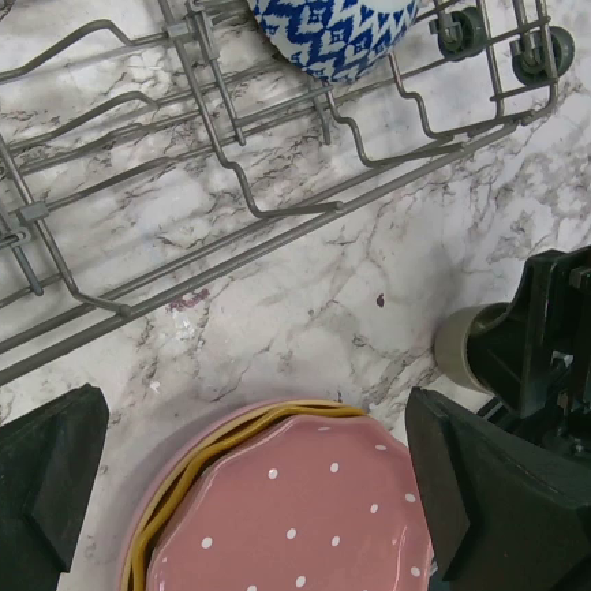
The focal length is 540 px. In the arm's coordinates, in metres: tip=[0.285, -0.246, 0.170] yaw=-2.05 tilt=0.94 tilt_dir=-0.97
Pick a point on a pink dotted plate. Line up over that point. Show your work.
Pink dotted plate: pixel (296, 546)
Going straight down, the gripper lands at: (103, 350)
Gap right in the image ~ 0.093 m
Gap up in the image ~ -0.113 m
Image right, in the arm's axes = (cos(yaw), sin(yaw)) = (cos(-2.05), sin(-2.05)) = (-0.461, -0.887)
Image up, in the arm's axes = (-sin(yaw), cos(yaw)) = (0.887, -0.461)
Move = gap right * image right + gap up * image up = 0.093 * (-0.461, -0.887) + (-0.113) * (0.887, -0.461) = (-0.143, -0.030) m
New position = tip + move = (0.285, -0.246) + (-0.143, -0.030) = (0.142, -0.276) m
Length of the move = sqrt((-0.143)**2 + (-0.030)**2) = 0.146 m
Lined up before the move (within 0.02 m)? 0.146 >= 0.02, so no
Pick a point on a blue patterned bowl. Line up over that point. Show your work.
Blue patterned bowl: pixel (333, 40)
Going straight down, the gripper lands at: (103, 350)
Gap right in the image ~ 0.109 m
Gap up in the image ~ 0.164 m
Image right, in the arm's axes = (cos(yaw), sin(yaw)) = (cos(-2.05), sin(-2.05)) = (-0.461, -0.887)
Image up, in the arm's axes = (-sin(yaw), cos(yaw)) = (0.887, -0.461)
Move = gap right * image right + gap up * image up = 0.109 * (-0.461, -0.887) + 0.164 * (0.887, -0.461) = (0.095, -0.172) m
New position = tip + move = (0.285, -0.246) + (0.095, -0.172) = (0.380, -0.418) m
Length of the move = sqrt(0.095**2 + (-0.172)**2) = 0.196 m
Lined up before the move (within 0.02 m)? 0.196 >= 0.02, so no
